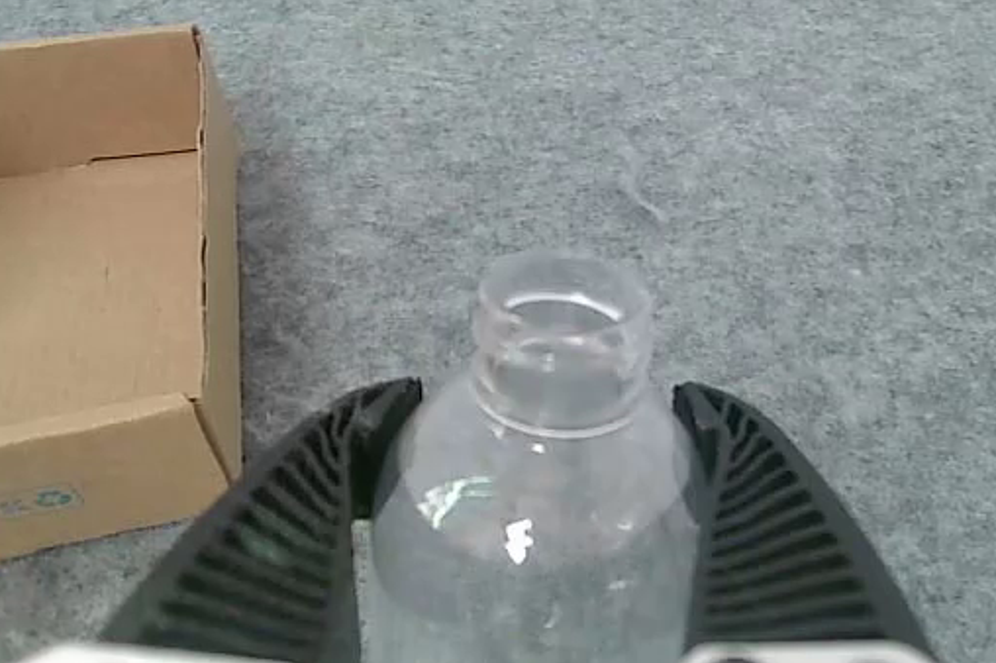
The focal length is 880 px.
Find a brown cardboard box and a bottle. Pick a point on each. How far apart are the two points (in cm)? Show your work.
Brown cardboard box: at (75, 299), depth ≈ 29.0 cm
Bottle: at (532, 538), depth ≈ 10.4 cm
Difference in the image plane ≈ 15.5 cm
Depth difference = 29.0 - 10.4 = 18.6 cm
Straight-line distance = √(difference in the image plane² + depth difference²) = √(15.5² + 18.6²) = 24.2 cm
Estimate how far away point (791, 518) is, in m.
0.095
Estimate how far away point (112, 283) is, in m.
0.295
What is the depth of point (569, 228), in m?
0.328
